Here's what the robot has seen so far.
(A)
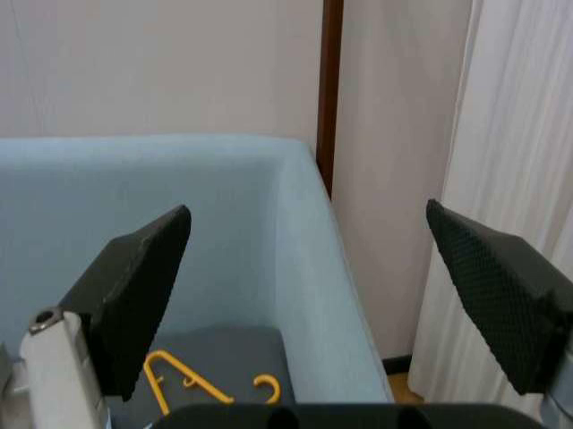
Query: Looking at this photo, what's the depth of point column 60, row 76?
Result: Around 66.7 cm.
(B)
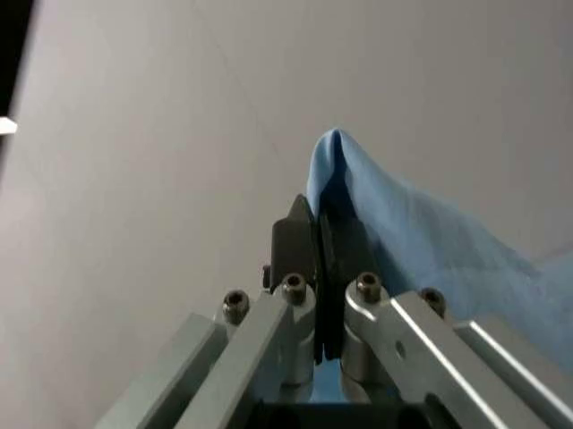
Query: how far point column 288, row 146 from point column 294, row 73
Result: About 13.5 cm, straight-line.
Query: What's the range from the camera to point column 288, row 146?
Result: It's roughly 76.2 cm from the lens.
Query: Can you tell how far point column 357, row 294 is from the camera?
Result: It's 9.3 cm away.
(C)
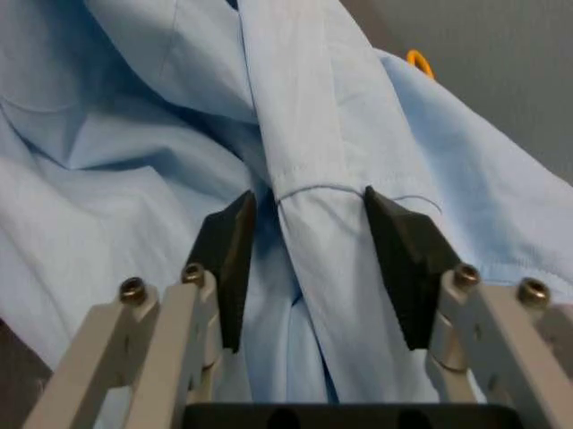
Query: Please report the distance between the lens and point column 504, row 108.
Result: It's roughly 44.2 cm from the lens.
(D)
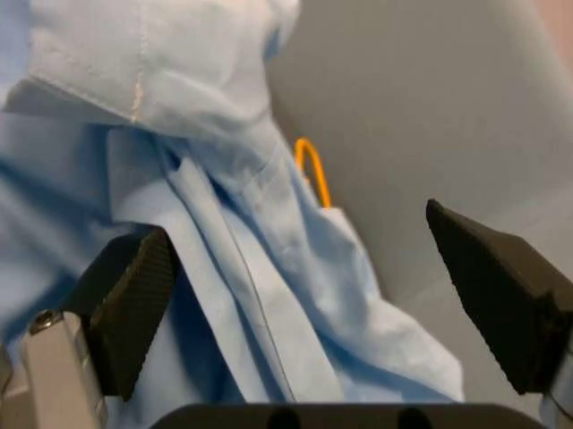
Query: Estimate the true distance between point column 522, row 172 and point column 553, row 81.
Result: ~9.5 cm
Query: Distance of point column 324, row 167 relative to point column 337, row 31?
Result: It comes to 17.3 cm.
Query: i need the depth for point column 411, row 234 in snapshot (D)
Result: The camera is 51.6 cm from point column 411, row 234 in snapshot (D).
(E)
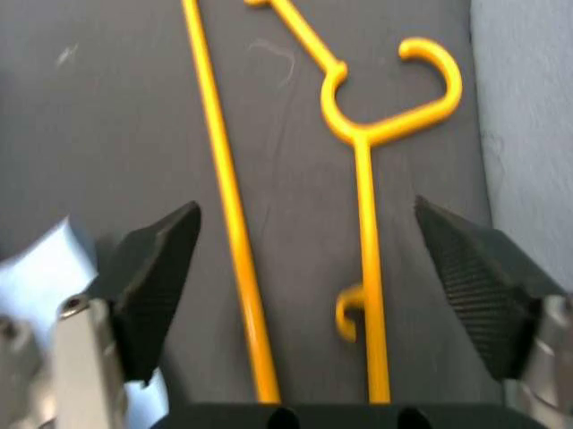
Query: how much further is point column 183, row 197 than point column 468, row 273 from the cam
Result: 10.4 cm behind.
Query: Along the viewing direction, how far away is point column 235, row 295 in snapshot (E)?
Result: Approximately 18.0 cm.
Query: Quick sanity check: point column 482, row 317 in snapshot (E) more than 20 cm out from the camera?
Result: no
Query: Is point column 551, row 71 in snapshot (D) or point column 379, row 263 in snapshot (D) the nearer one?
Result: Point column 551, row 71 in snapshot (D) is in front.
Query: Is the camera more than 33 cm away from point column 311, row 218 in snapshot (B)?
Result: no
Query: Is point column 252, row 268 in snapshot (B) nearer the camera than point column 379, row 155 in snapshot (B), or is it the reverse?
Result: point column 379, row 155 in snapshot (B)
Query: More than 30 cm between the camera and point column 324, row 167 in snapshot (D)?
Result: yes
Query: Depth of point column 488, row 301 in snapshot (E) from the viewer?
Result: 8.5 cm from the camera.
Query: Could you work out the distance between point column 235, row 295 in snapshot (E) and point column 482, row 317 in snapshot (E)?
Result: About 13.0 cm.
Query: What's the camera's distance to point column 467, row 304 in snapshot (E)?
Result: 9.5 cm, roughly.
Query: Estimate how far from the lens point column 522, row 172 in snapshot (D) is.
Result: That's 42.2 cm.
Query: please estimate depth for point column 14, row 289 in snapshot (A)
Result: The depth is 63.9 cm.
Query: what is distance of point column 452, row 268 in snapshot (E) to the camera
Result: Estimated at 10.2 cm.
